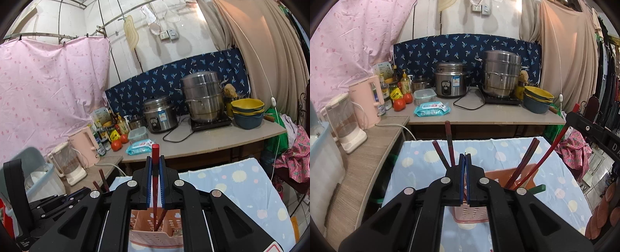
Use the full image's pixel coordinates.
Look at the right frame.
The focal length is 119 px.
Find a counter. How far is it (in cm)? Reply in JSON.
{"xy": [484, 116], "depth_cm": 65.6}
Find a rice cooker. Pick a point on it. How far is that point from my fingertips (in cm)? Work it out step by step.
Where the fingertips would meet: at (465, 157), depth ~ 13.1 cm
Rice cooker: at (451, 79), depth ~ 77.1 cm
Ahead = object depth - fingertip depth = 77.1 - 13.1 = 64.0 cm
Right of the fingertips ~ -9.8 cm
Down from the fingertips ~ -34.8 cm
Distance = sqrt(ahead**2 + right**2 + down**2) = sqrt(64.0**2 + (-9.8)**2 + (-34.8)**2) = 73.5 cm
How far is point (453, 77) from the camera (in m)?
0.765
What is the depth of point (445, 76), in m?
0.758
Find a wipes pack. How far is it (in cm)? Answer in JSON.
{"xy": [432, 109], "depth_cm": 62.6}
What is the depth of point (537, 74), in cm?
91.0
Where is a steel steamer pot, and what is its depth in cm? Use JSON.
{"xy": [500, 73], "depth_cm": 68.6}
